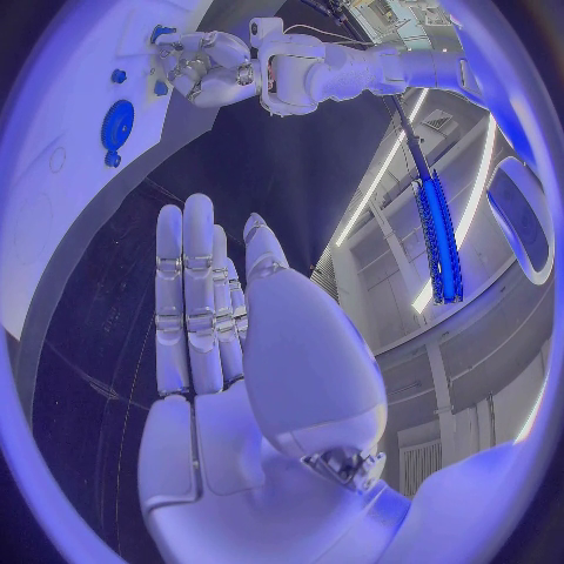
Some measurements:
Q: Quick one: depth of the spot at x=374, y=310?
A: Approximately 263.5 centimeters.
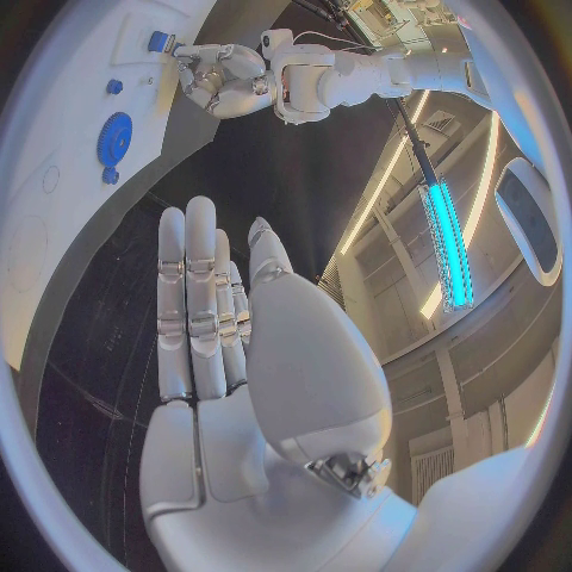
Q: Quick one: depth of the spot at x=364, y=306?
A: Approximately 250.6 centimeters.
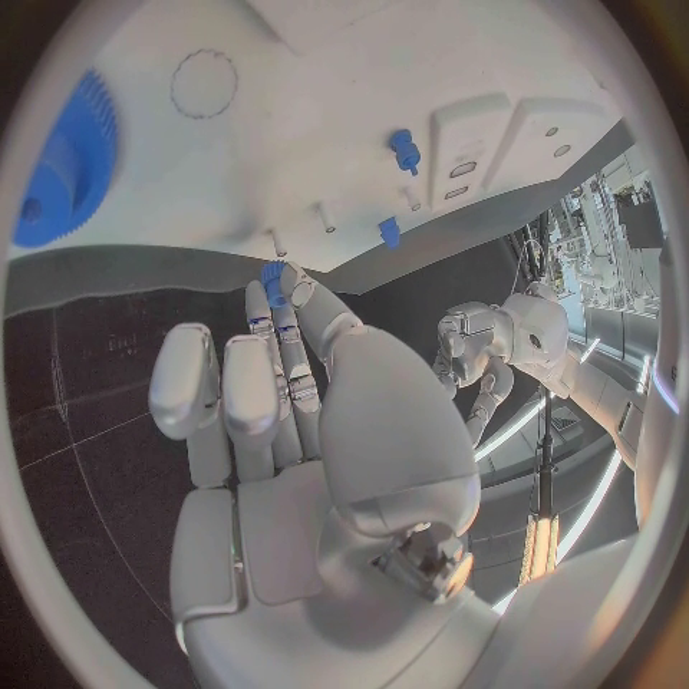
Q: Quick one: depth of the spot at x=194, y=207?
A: Approximately 8.4 centimeters.
